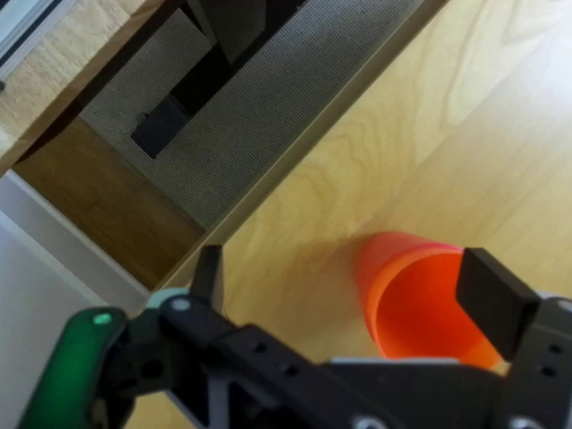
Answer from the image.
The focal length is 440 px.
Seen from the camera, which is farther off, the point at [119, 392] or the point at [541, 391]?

Checking the point at [119, 392] against the point at [541, 391], the farther from the camera turns out to be the point at [119, 392].

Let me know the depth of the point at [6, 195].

Seen from the camera, the point at [6, 195] lies at a depth of 98.3 cm.

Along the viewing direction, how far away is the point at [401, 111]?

In camera coordinates, the point at [401, 111] has a depth of 32.1 cm.

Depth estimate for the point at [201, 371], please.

Relative to the camera, the point at [201, 371] sits at a depth of 9.9 cm.

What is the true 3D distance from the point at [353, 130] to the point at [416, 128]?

A string stretched from the point at [353, 130] to the point at [416, 128] would measure 4.6 cm.

